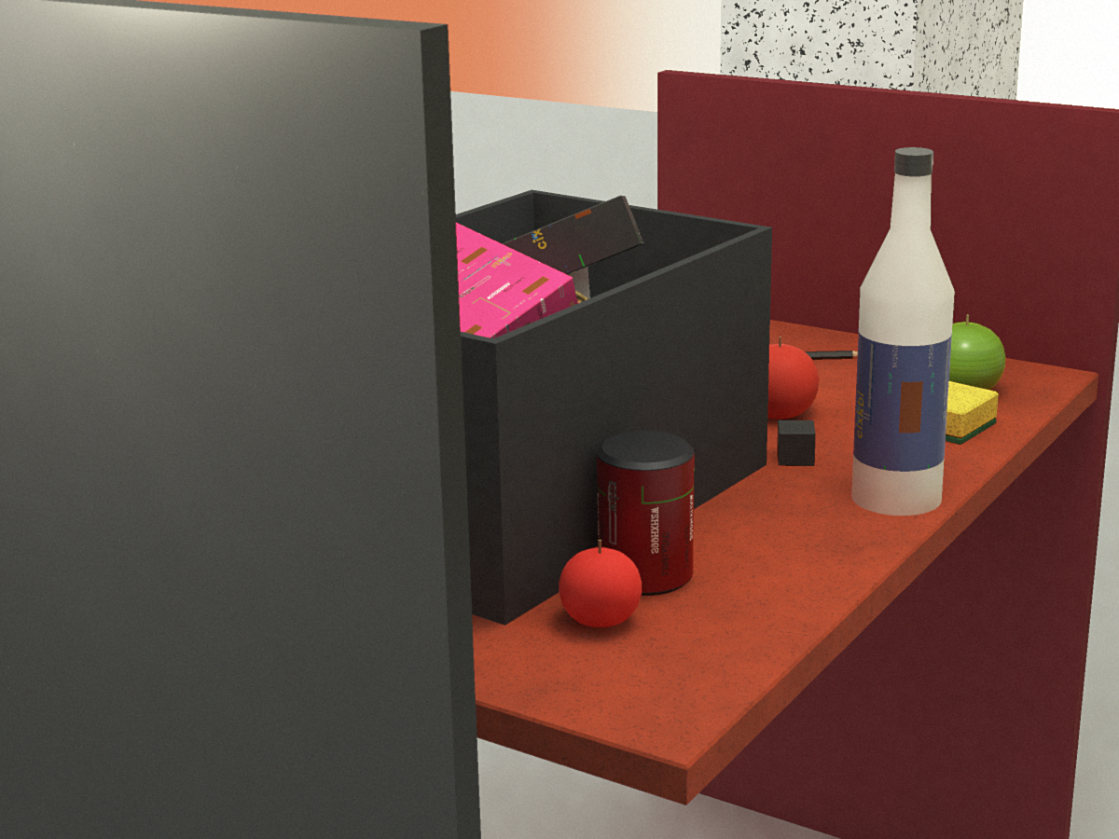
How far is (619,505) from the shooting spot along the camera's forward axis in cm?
134.0

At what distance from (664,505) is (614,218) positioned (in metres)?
0.268

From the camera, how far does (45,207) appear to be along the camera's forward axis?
0.913 meters

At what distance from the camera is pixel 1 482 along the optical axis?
1004mm

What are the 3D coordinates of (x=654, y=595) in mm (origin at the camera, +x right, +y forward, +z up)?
(72, 1364, -134)

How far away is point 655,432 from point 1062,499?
2.239ft

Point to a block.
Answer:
(795, 443)

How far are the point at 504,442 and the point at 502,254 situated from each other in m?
0.186

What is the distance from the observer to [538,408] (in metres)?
1.302

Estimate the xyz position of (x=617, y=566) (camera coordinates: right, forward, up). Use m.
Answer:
(0.042, 1.295, -0.107)

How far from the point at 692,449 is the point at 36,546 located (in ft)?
1.742

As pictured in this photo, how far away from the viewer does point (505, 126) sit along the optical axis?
6308 millimetres

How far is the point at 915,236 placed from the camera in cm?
143.3

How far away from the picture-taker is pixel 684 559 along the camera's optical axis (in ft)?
4.478

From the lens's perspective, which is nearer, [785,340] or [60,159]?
[60,159]

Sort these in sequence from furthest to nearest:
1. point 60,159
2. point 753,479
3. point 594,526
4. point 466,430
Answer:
1. point 753,479
2. point 594,526
3. point 466,430
4. point 60,159

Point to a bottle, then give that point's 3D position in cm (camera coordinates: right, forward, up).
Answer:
(904, 356), at (28.0, 144.7, 5.1)

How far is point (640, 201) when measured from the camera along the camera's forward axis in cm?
523.1

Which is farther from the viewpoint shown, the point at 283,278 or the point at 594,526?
the point at 594,526
